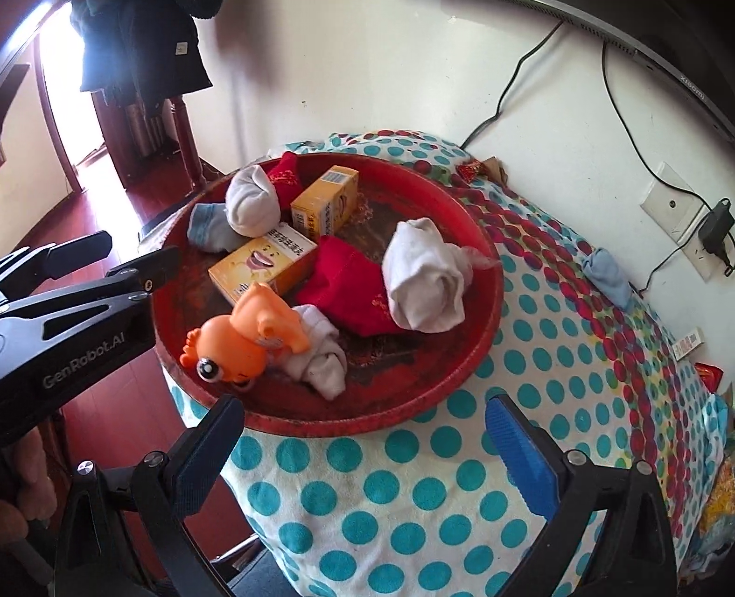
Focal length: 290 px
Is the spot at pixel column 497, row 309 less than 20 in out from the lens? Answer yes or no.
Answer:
yes
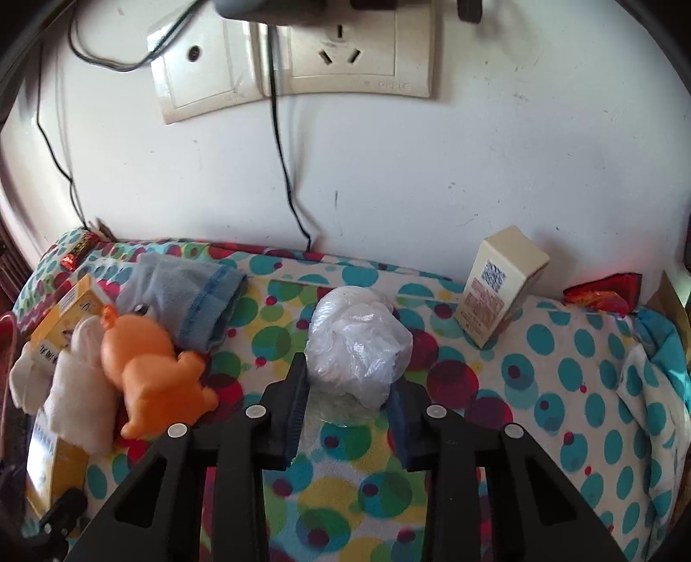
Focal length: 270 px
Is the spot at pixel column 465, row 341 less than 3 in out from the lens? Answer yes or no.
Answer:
no
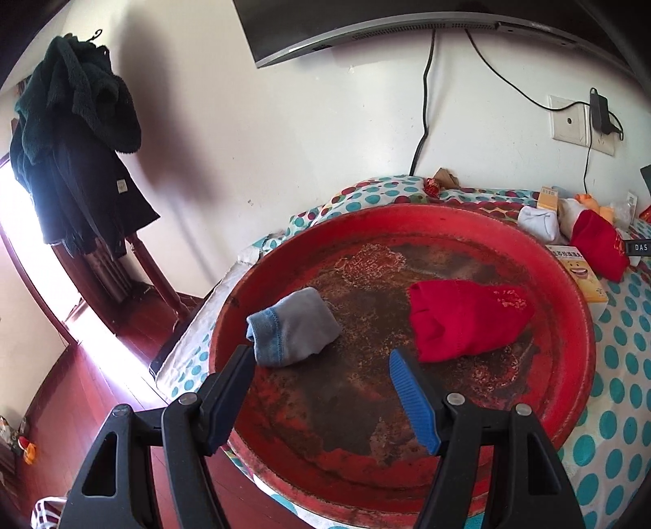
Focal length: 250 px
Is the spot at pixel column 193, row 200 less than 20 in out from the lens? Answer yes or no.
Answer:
no
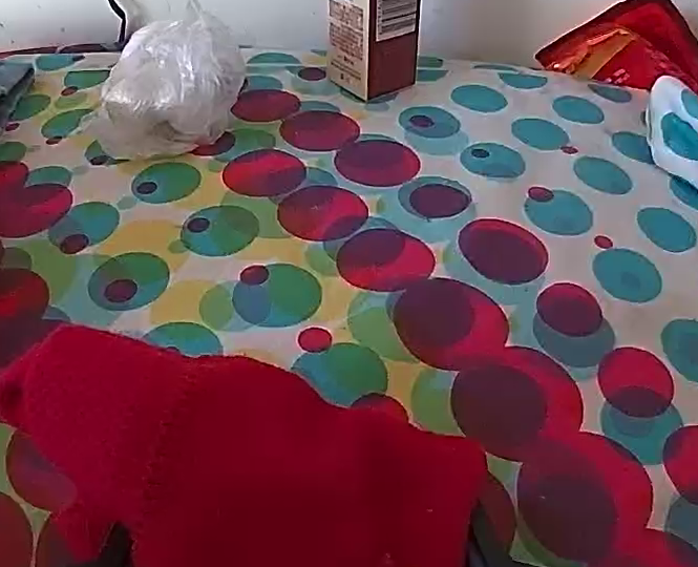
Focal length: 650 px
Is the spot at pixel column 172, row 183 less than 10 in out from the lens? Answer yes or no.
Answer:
yes
